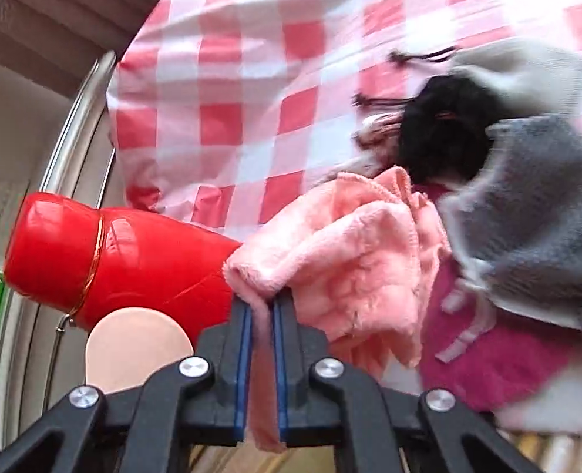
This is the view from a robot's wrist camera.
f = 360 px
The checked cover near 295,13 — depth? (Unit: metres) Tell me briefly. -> 0.394 m.
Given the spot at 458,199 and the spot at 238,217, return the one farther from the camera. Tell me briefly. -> the spot at 238,217
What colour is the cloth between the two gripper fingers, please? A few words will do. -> Light pink
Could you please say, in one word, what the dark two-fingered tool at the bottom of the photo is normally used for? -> Gripping
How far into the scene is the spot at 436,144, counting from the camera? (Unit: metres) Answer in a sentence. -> It's about 0.210 m away.
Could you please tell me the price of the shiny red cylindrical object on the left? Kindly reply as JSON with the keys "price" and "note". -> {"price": null, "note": "The price can't be told from the photo."}
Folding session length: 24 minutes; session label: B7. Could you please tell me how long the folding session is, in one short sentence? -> The folding session is 24 minutes long.
